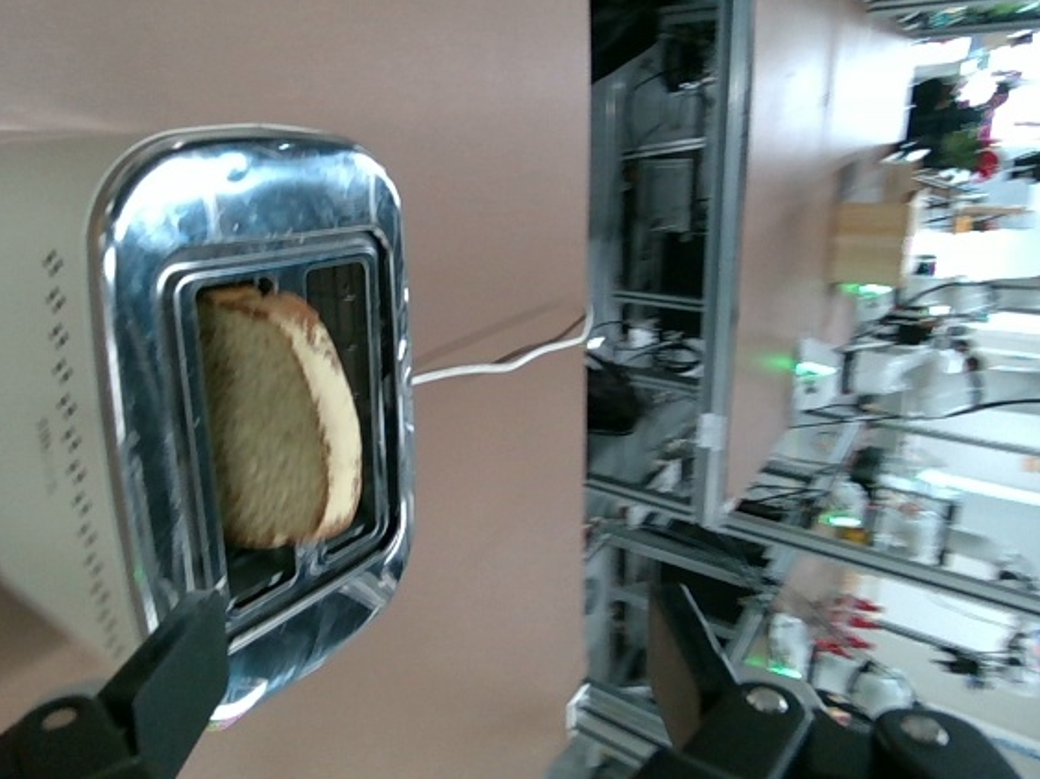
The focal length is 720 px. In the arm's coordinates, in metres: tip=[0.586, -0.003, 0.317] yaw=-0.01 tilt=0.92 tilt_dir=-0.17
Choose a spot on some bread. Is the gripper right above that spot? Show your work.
Bread: at (270, 419)
Where the gripper would land: (124, 455)
Gap right in the picture ~ 0.049 m
Gap up in the picture ~ 0.002 m
Picture right, in the arm's axes = (cos(yaw), sin(yaw)) = (cos(-0.01), sin(-0.01)) = (1.000, -0.010)
Picture up, in the arm's axes = (-sin(yaw), cos(yaw)) = (0.010, 1.000)
Move = gap right * picture right + gap up * picture up = 0.049 * (1.000, -0.010) + 0.002 * (0.010, 1.000) = (0.049, 0.002) m
Goal = tip + move = (0.586, -0.003) + (0.049, 0.002) = (0.635, -0.001) m
Length of the move = sqrt(0.049**2 + 0.002**2) = 0.049 m
Lined up (within 0.02 m)? 0.049 >= 0.02, so no
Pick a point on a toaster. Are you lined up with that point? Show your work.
Toaster: at (21, 394)
Where the gripper would land: (124, 455)
Gap right in the picture ~ -0.004 m
Gap up in the picture ~ 0.011 m
Picture right, in the arm's axes = (cos(yaw), sin(yaw)) = (cos(-0.01), sin(-0.01)) = (1.000, -0.010)
Picture up, in the arm's axes = (-sin(yaw), cos(yaw)) = (0.010, 1.000)
Move = gap right * picture right + gap up * picture up = -0.004 * (1.000, -0.010) + 0.011 * (0.010, 1.000) = (-0.004, 0.011) m
Goal = tip + move = (0.586, -0.003) + (-0.004, 0.011) = (0.582, 0.008) m
Length of the move = sqrt((-0.004)**2 + 0.011**2) = 0.012 m
Lined up (within 0.02 m)? 0.012 < 0.02, so yes
